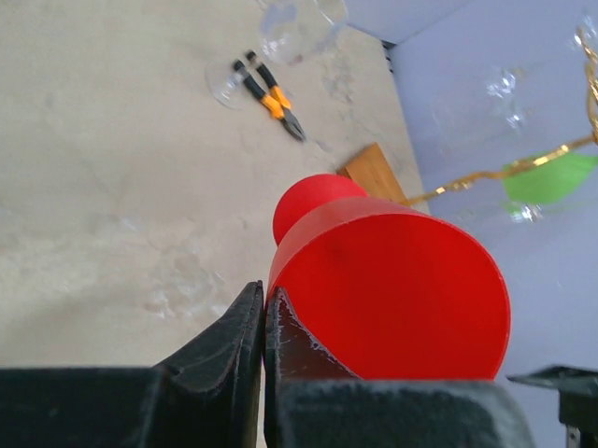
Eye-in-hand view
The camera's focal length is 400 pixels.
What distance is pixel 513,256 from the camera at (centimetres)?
About 78.3 centimetres
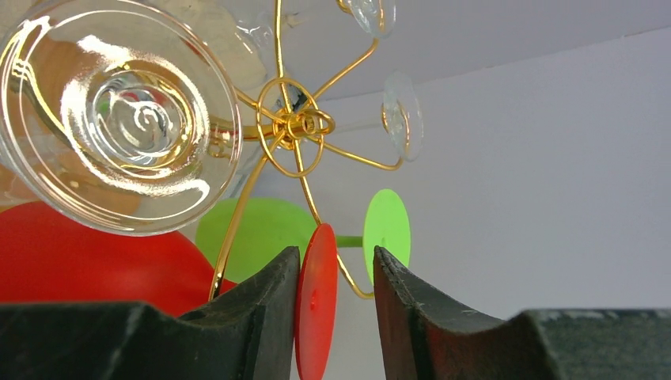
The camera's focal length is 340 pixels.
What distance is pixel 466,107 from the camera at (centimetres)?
About 50.4 centimetres
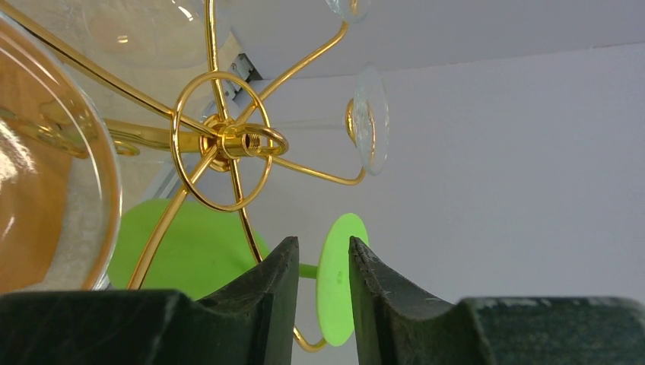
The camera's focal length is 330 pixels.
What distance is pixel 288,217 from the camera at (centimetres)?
About 42.5 centimetres
